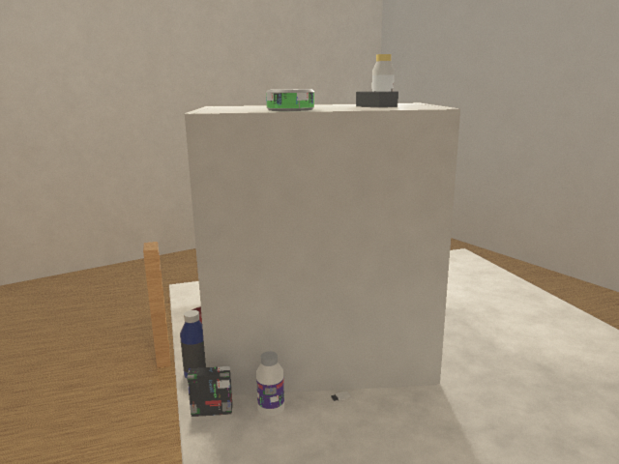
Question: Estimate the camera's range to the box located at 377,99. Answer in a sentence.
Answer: The estimated depth of the box located at 377,99 from the camera is 89.3cm.

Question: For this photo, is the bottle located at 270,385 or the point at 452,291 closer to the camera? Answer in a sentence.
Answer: Comparing the bottle located at 270,385 and the point at 452,291, the smaller distance from the camera belongs to the bottle located at 270,385.

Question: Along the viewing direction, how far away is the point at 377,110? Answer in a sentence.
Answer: The distance from the camera to the point at 377,110 comes out to 81.5cm.

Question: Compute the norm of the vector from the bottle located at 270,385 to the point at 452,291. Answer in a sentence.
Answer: As the crow flies, the bottle located at 270,385 to the point at 452,291 is 72.9cm.

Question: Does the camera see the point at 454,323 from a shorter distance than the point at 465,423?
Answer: no

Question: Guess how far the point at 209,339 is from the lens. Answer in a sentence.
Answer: The range from the camera to the point at 209,339 is 91.9cm.

